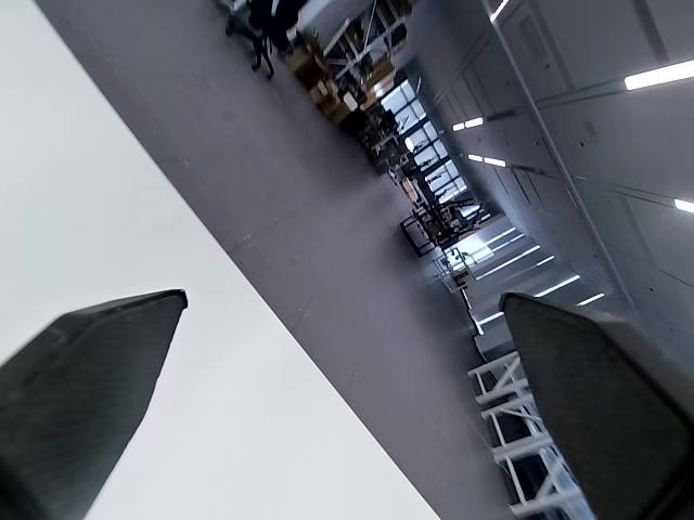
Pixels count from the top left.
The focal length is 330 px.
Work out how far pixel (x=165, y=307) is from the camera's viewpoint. 89mm
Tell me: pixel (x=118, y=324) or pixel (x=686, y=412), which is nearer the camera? pixel (x=686, y=412)
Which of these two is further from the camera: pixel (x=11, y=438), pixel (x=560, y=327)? pixel (x=560, y=327)
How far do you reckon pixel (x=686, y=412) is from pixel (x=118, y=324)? 100mm
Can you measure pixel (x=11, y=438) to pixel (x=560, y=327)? 99mm
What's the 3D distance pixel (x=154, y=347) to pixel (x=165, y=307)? 11mm
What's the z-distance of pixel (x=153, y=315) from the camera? 84mm
